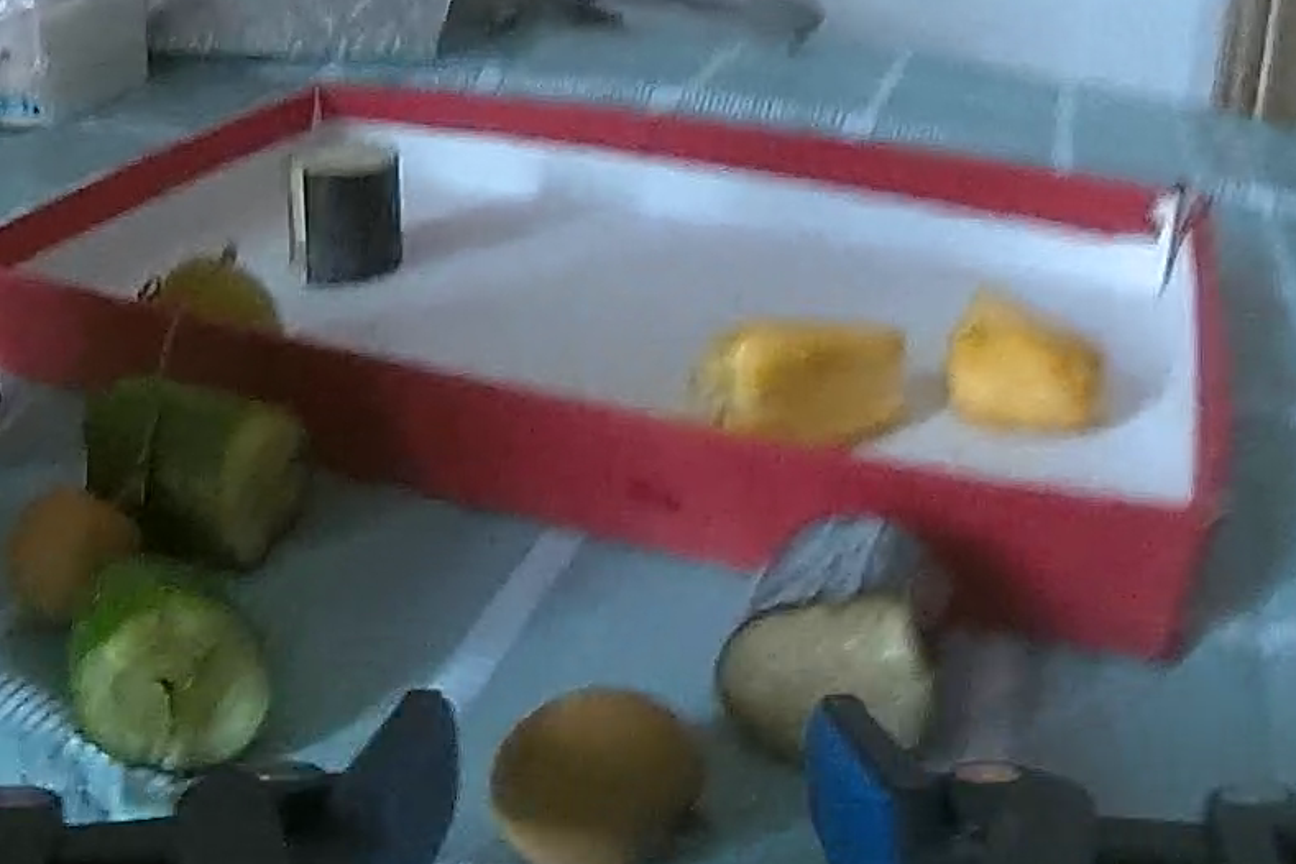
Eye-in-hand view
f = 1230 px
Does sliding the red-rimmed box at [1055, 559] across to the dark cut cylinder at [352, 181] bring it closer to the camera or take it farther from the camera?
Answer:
Farther
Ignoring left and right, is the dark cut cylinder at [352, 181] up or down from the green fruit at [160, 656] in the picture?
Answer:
Up
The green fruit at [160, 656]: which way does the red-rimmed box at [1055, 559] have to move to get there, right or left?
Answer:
Left
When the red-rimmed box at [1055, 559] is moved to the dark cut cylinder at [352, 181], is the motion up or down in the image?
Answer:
Up
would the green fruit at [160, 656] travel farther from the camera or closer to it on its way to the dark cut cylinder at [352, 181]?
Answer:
Farther
